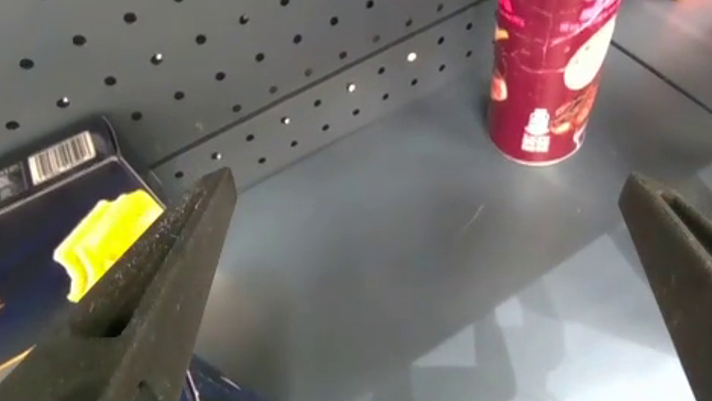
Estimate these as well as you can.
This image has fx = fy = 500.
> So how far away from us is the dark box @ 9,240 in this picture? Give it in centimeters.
approx. 24.2 cm
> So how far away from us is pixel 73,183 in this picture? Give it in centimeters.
approx. 23.9 cm
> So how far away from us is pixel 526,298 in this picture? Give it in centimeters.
approx. 27.5 cm
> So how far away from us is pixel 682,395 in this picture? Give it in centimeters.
approx. 23.5 cm
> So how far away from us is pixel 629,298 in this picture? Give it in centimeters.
approx. 26.6 cm
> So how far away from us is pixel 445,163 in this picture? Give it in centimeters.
approx. 33.5 cm
